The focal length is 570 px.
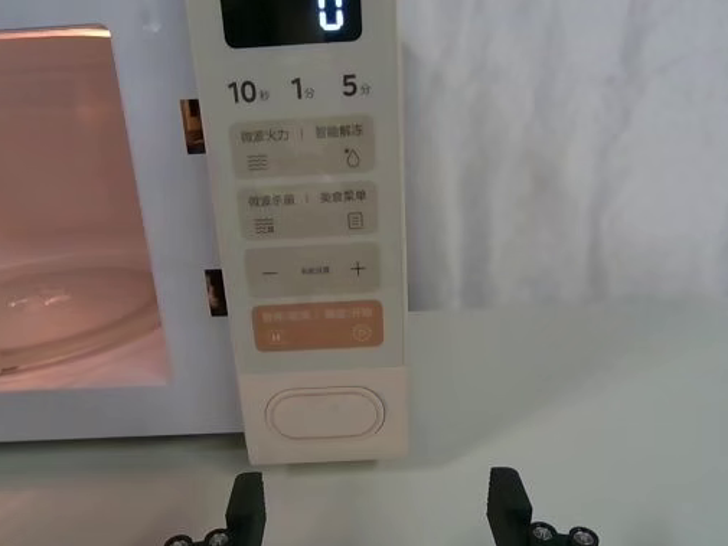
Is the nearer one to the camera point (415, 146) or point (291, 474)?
point (291, 474)

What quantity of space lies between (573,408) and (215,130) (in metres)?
0.260

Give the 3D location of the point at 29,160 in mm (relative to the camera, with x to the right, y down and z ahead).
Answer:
(-302, -102, 507)

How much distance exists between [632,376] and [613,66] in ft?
0.928

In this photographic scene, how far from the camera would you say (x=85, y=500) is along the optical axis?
0.897ft

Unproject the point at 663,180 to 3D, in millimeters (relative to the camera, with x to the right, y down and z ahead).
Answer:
(278, -85, 536)

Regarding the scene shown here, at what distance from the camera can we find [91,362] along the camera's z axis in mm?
320

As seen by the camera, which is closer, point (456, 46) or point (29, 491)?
point (29, 491)

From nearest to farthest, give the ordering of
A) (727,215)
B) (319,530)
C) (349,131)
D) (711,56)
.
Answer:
(349,131), (319,530), (711,56), (727,215)

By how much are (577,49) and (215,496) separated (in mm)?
460

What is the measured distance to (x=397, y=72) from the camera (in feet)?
0.732

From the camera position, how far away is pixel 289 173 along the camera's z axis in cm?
23.3

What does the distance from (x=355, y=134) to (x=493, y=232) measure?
1.168ft

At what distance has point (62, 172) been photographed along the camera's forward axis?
0.513 m

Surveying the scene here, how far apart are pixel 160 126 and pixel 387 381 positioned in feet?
0.483

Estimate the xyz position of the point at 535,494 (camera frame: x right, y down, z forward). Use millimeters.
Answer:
(83, 108, 272)

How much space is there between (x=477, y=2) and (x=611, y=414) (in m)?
0.354

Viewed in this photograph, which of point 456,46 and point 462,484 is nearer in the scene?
point 462,484

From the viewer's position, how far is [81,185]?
51.8cm

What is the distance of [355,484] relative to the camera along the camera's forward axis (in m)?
0.282

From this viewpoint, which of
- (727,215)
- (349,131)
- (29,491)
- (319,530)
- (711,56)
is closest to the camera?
(349,131)

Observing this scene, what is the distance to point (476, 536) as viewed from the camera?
248 millimetres

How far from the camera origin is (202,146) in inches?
9.19
